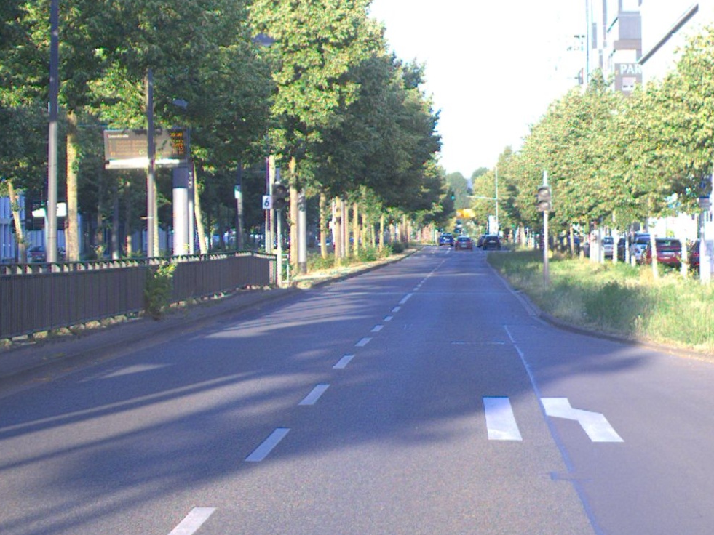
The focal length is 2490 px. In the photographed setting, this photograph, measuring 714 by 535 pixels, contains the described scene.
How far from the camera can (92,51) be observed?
121 feet

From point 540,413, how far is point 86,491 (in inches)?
311

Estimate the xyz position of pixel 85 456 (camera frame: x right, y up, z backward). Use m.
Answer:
(-1.93, -1.34, -17.89)

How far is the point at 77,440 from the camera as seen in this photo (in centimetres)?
1920

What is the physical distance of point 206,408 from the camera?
23.1m

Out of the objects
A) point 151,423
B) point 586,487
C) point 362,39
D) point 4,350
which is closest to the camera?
point 586,487

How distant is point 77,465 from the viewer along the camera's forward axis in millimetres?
17066

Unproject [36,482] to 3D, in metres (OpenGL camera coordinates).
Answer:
(-2.03, -1.36, -15.98)

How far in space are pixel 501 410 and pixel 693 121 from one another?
113 feet

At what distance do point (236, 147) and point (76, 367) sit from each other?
30.2 m

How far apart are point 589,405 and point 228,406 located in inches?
135

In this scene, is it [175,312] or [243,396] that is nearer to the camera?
[243,396]

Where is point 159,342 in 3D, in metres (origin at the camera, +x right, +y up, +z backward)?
(-2.74, -1.03, -34.73)

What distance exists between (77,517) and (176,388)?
1140cm

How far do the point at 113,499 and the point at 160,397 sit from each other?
925 cm

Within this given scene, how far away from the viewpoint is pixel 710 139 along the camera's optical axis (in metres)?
56.8

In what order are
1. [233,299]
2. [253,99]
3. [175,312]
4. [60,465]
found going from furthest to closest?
[253,99] > [233,299] > [175,312] > [60,465]

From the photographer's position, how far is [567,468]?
57.2 ft

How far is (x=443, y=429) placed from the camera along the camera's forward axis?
20.7 m

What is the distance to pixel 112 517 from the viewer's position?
1404 cm

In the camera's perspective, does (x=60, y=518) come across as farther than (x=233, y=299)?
No

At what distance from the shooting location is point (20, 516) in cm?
1402

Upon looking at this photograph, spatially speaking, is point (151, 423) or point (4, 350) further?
point (4, 350)
